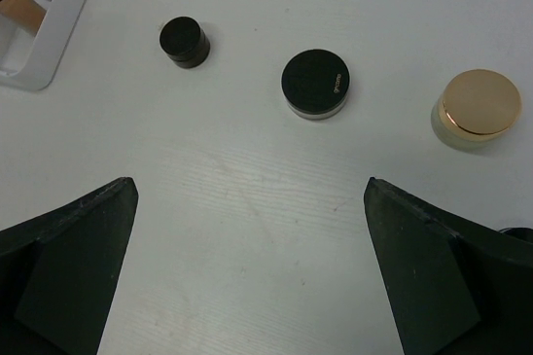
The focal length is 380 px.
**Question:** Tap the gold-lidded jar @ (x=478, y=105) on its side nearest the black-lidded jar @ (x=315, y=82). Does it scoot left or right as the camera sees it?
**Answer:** right

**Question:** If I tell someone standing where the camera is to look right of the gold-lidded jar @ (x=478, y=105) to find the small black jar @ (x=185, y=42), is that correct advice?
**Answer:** no

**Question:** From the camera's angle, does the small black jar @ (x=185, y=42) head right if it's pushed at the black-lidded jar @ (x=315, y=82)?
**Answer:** yes

